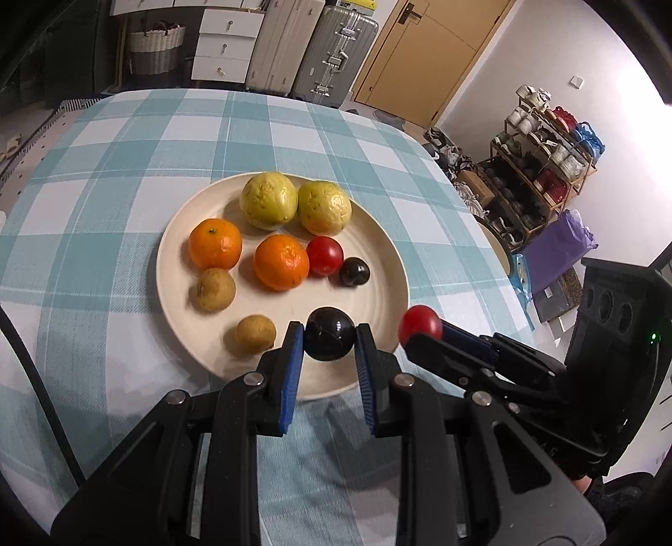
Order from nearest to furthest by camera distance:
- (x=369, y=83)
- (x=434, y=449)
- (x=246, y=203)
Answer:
(x=434, y=449) < (x=246, y=203) < (x=369, y=83)

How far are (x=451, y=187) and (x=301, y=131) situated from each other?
0.996 ft

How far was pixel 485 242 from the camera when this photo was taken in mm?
384

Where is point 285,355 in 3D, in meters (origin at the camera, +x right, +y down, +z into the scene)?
(-0.017, 0.036, 0.095)

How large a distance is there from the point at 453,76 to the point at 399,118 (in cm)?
73.7

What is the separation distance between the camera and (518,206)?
4.248 ft

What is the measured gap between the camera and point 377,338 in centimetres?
19.2

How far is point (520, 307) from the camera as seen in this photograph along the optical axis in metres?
0.326

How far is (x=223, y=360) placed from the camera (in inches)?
5.61

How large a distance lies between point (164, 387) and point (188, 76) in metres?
1.766

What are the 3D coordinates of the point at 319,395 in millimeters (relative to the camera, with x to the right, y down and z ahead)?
(-6, 77, 137)

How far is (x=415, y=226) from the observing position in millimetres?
319

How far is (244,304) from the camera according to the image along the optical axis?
0.177m

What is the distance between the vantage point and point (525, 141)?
4.203 feet

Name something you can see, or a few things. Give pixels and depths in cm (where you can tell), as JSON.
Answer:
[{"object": "cream plate", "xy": [378, 234], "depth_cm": 24.3}, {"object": "shoe rack", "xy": [542, 167], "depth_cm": 115.5}, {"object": "woven basket", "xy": [153, 46]}, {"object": "checked tablecloth", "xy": [125, 177], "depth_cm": 19.6}, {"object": "dark plum", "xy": [329, 338], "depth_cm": 11.4}]

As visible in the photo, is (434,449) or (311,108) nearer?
(434,449)

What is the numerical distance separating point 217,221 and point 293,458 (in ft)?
0.557

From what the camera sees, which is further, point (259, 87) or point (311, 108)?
point (259, 87)
